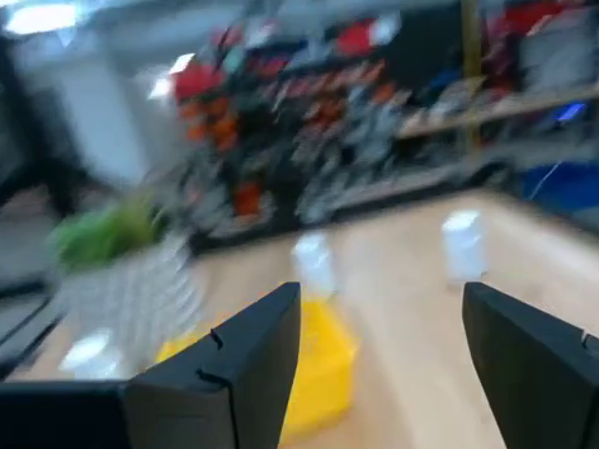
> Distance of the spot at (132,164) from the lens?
4656 mm from the camera.
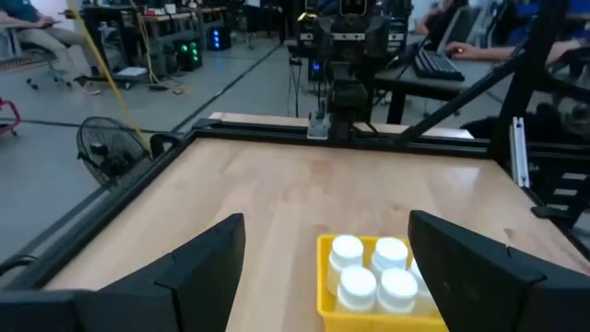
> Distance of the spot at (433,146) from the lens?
706 mm from the camera.
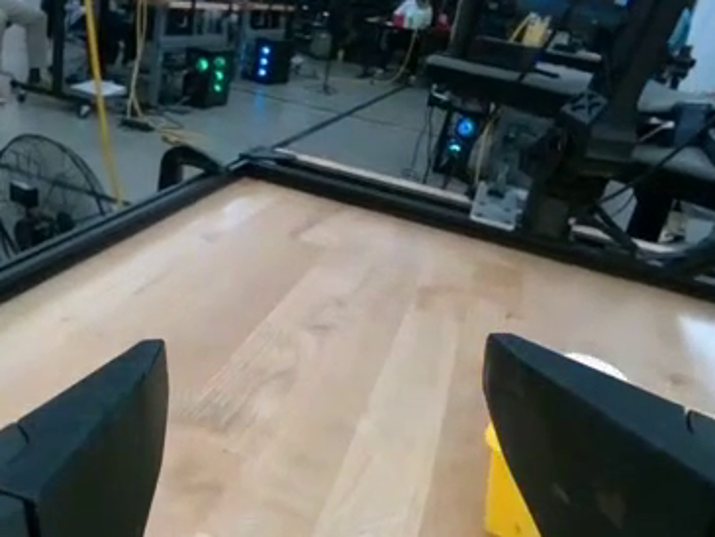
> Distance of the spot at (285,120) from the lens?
4363 mm from the camera.
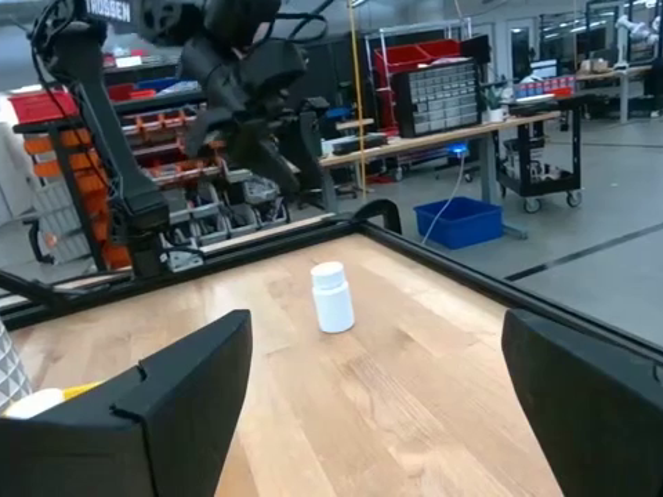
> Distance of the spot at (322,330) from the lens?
498 mm from the camera.
